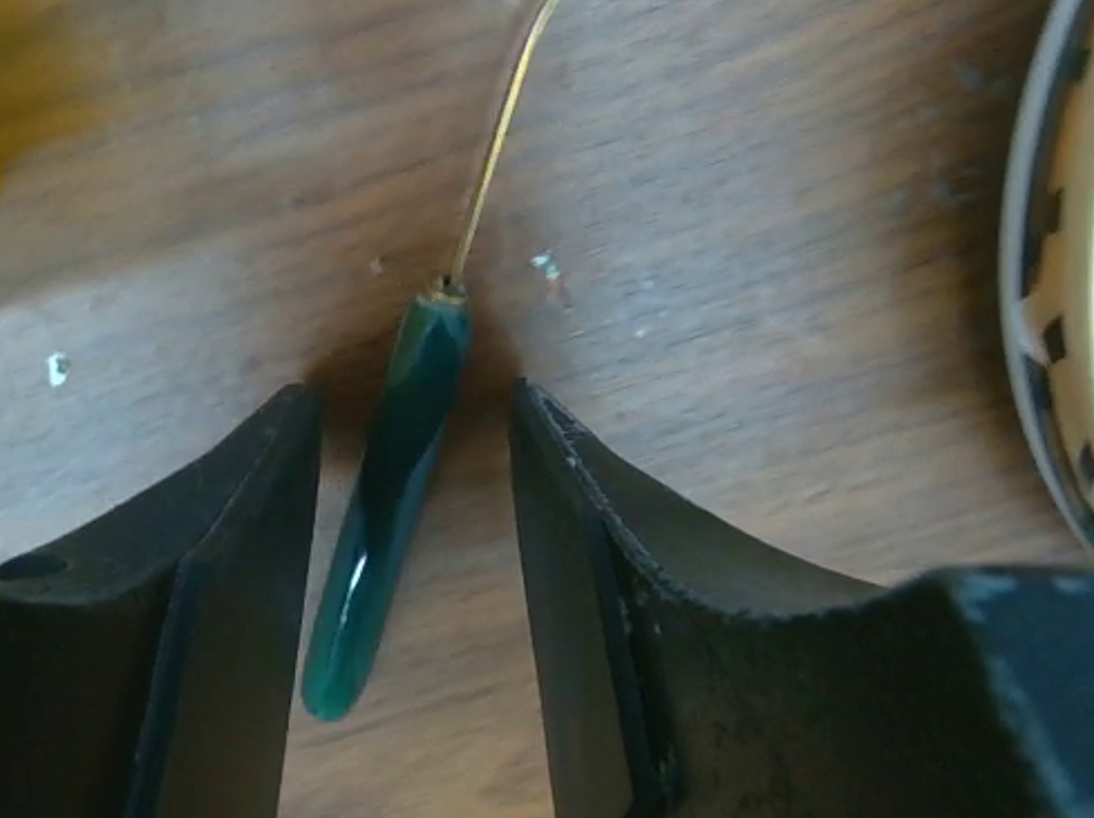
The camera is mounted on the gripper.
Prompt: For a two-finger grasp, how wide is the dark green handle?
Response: ~12 millimeters

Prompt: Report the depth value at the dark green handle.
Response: ~142 millimeters

